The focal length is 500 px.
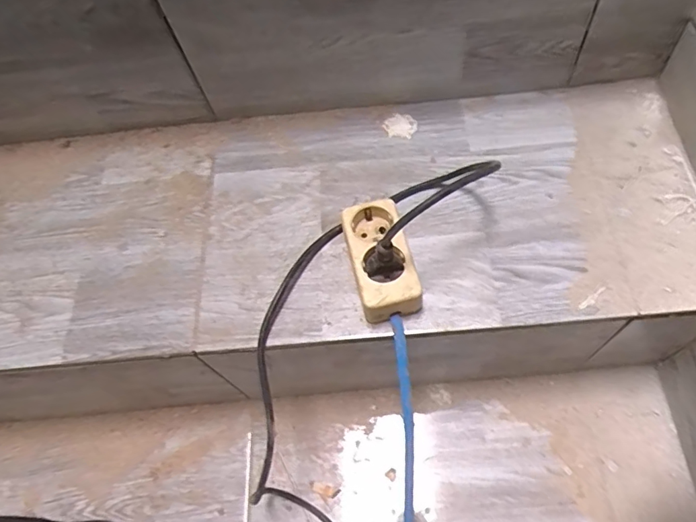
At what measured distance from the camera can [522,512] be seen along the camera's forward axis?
20.91 inches

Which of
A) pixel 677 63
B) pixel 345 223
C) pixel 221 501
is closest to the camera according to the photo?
pixel 345 223

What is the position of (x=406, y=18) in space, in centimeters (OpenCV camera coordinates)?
(5.7, -23.5, 48.2)

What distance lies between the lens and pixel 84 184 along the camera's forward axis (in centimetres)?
57.3

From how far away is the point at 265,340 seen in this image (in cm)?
45.9

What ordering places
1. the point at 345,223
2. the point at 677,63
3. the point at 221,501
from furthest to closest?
the point at 221,501, the point at 677,63, the point at 345,223

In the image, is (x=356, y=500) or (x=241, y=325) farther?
(x=356, y=500)

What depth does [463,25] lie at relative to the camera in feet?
1.594

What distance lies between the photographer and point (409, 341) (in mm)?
459

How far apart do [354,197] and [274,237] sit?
94 mm

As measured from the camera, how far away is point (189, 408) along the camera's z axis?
2.079ft

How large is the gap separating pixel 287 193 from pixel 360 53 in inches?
6.36

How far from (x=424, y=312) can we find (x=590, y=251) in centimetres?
16.8

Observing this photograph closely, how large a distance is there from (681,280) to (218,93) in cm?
51.0

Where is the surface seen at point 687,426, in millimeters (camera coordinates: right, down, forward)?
(381, 186, 536)

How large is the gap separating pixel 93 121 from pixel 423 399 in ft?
1.638

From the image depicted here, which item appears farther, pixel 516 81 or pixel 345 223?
pixel 516 81

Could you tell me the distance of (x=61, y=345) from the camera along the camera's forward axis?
1.589ft

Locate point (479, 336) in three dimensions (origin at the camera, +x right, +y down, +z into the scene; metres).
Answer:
(0.121, 0.070, 0.454)

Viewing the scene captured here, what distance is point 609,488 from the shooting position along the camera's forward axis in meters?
0.536

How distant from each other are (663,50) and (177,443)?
704 mm

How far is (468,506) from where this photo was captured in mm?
547

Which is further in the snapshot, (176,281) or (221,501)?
(221,501)
